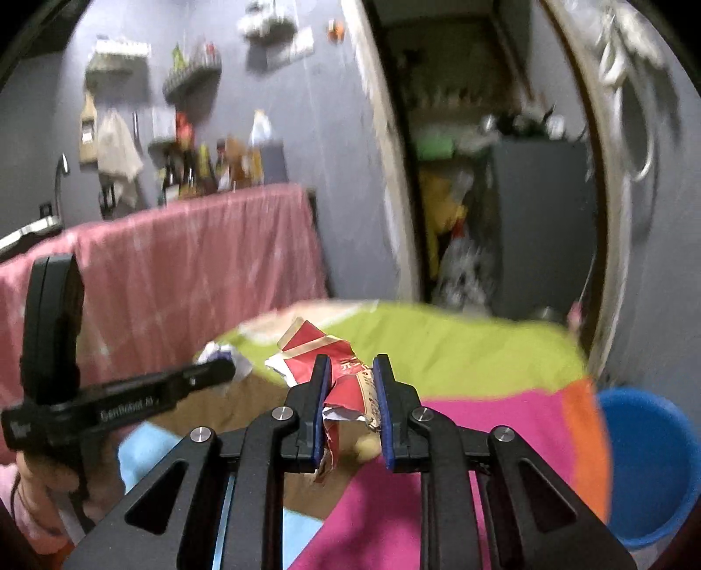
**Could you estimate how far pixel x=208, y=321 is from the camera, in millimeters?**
400 mm

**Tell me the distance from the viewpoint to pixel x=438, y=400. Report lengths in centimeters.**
23.0 cm

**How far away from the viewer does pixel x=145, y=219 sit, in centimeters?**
28.8 cm

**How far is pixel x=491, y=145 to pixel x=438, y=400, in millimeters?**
989 mm

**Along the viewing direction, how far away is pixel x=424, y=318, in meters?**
0.378 m

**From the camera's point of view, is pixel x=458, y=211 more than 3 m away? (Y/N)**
N

